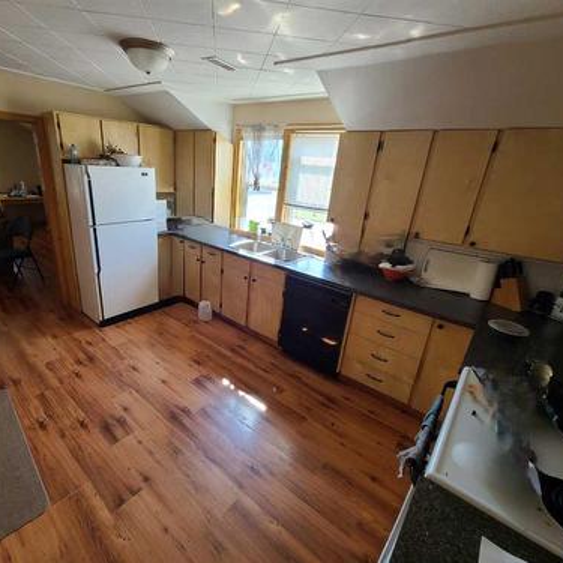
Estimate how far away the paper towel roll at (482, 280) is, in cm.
217.1
